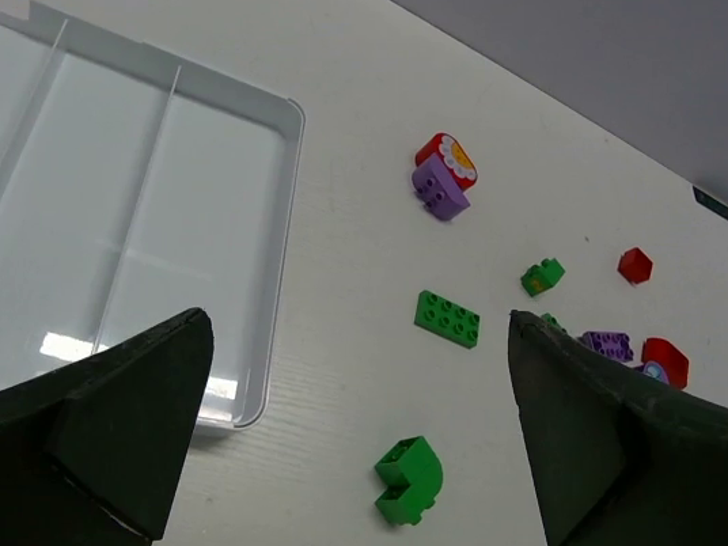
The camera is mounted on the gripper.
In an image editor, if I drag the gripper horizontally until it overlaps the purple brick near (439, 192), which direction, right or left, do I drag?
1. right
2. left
1
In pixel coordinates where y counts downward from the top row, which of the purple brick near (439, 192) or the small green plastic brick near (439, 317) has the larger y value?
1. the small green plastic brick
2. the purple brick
1
